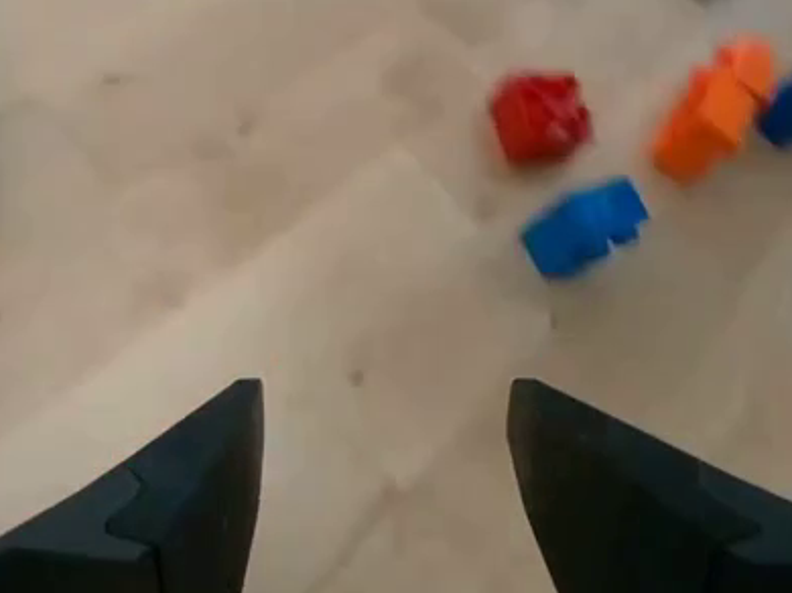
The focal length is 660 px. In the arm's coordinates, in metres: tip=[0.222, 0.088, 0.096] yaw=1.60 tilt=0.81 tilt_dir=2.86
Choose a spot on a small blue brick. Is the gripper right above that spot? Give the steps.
Small blue brick: at (591, 222)
Going straight down, the gripper lands at: (253, 497)
Error right in the image ~ 0.111 m
Error up in the image ~ 0.093 m
Image right, in the arm's axes = (cos(yaw), sin(yaw)) = (cos(1.60), sin(1.60)) = (-0.029, 1.000)
Image up, in the arm's axes = (-sin(yaw), cos(yaw)) = (-1.000, -0.029)
Move = error right * image right + error up * image up = 0.111 * (-0.029, 1.000) + 0.093 * (-1.000, -0.029) = (-0.096, 0.108) m
Target = tip + move = (0.222, 0.088) + (-0.096, 0.108) = (0.126, 0.196) m
Distance to move = sqrt((-0.096)**2 + 0.108**2) = 0.144 m
Lined up (within 0.02 m)? 0.144 >= 0.02, so no
